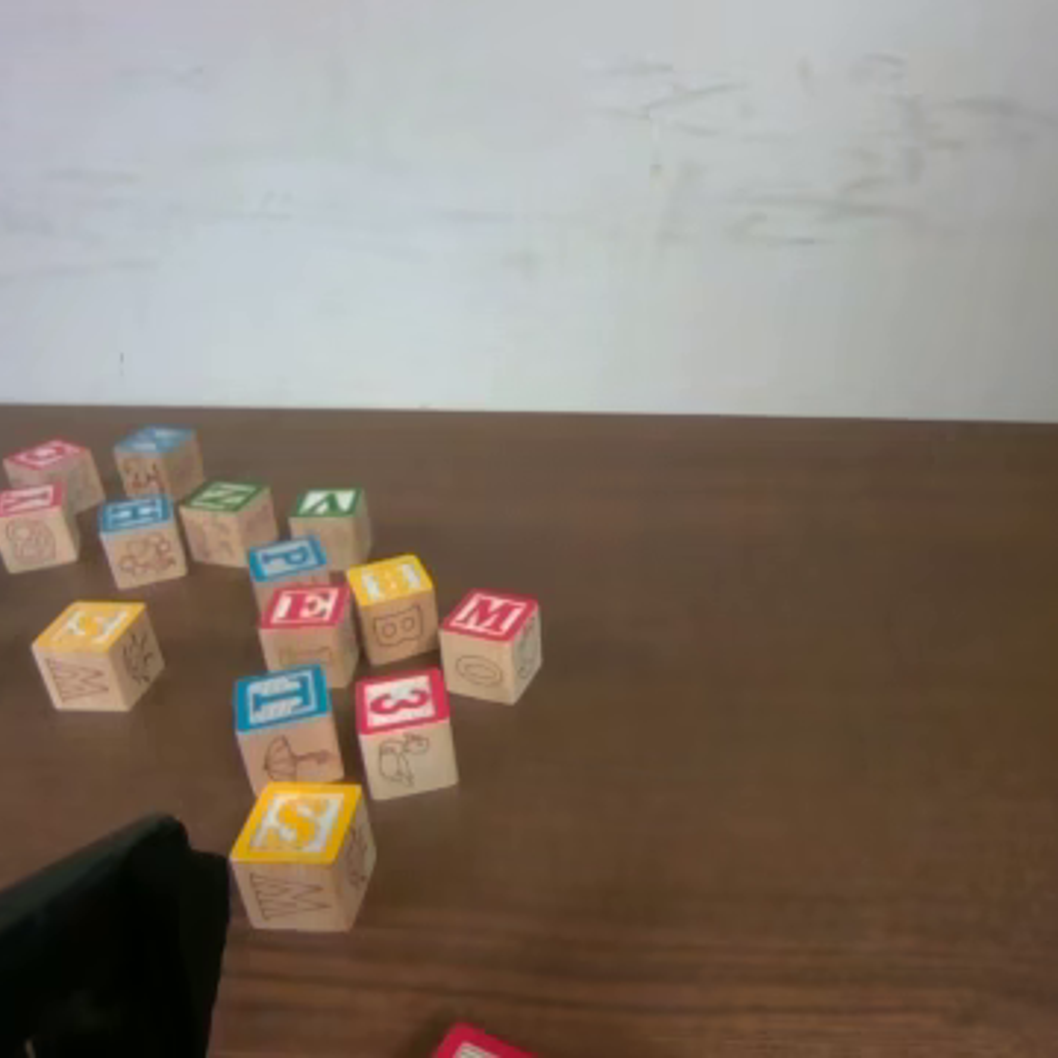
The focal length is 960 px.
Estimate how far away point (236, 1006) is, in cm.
26.3
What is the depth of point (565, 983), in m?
0.272
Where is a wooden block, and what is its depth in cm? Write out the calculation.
Pixel: (304, 853)
Endpoints: (302, 783), (302, 930)
Size in pixels = 930 - 783 = 147 px
True size ~ 4.3 cm
Distance from the camera = focal length * true size / size in pixels = 960 * 4.3 / 147 = 28.1 cm
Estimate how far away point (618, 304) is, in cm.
60.3
